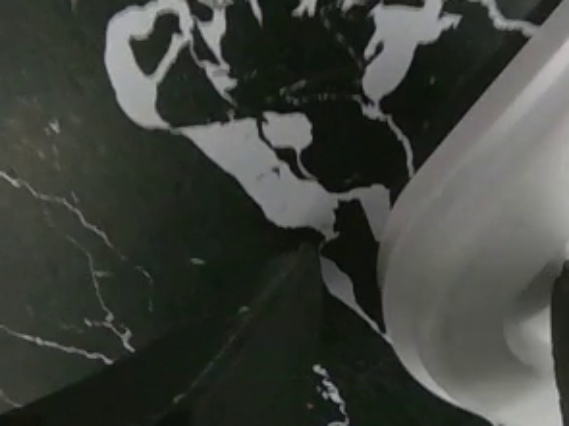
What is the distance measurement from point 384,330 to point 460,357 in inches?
0.64

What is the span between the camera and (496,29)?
128mm

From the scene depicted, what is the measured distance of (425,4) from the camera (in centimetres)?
12.5

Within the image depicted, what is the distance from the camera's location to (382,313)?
0.154m

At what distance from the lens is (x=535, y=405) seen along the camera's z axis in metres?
0.164

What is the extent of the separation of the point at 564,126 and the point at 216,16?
5.6 cm

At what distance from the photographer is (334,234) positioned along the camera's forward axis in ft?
0.492

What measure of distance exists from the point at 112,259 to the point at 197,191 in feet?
0.068

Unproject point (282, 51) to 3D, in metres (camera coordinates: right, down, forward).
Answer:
(0.000, -0.025, 0.131)

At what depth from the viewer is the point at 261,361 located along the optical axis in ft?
0.350

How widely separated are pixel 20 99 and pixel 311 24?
46 mm

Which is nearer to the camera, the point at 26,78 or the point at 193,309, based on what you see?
the point at 26,78

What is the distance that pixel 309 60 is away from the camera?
0.431ft

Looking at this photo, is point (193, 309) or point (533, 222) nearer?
point (533, 222)

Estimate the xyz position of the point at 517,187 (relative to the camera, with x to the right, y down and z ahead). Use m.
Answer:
(0.038, -0.004, 0.133)

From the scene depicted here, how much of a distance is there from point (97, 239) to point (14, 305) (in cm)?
2.1

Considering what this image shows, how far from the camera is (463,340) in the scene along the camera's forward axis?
0.152 metres

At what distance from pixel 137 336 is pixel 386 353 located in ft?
0.155

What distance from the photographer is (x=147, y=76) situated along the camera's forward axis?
0.134 m

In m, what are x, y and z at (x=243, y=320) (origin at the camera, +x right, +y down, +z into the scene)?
(-0.005, 0.014, 0.112)
